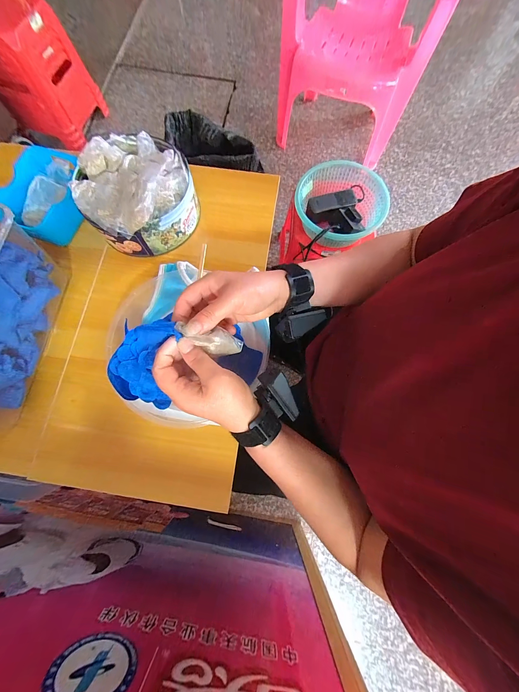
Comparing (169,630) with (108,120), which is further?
(108,120)

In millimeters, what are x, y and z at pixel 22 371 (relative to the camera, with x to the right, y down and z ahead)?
(-343, 37, 365)

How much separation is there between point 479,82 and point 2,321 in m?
1.93

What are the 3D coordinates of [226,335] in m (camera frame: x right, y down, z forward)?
(-0.040, -0.013, 0.303)

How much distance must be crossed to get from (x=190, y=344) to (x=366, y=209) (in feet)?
2.26

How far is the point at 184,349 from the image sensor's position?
0.913 feet

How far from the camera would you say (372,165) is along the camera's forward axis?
1066 millimetres

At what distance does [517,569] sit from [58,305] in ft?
1.95

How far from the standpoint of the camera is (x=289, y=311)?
1.071ft

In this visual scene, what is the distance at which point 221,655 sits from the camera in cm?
32.1

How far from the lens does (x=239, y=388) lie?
0.902ft

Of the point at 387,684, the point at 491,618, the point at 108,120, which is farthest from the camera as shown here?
the point at 108,120

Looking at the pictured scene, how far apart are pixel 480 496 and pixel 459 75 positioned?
1814 millimetres

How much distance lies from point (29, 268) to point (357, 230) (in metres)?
0.66

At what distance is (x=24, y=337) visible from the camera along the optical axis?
0.36 m

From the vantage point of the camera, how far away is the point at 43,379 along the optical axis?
0.40 metres

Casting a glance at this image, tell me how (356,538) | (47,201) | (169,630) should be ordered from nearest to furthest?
1. (356,538)
2. (169,630)
3. (47,201)

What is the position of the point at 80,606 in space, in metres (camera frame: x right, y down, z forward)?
(-0.251, 0.365, 0.353)

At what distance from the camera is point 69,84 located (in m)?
0.93

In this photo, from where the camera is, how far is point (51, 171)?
0.43 meters

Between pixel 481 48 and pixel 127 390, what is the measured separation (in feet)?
6.94

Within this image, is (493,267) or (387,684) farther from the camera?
(387,684)

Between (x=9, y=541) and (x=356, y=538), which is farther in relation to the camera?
(x=9, y=541)
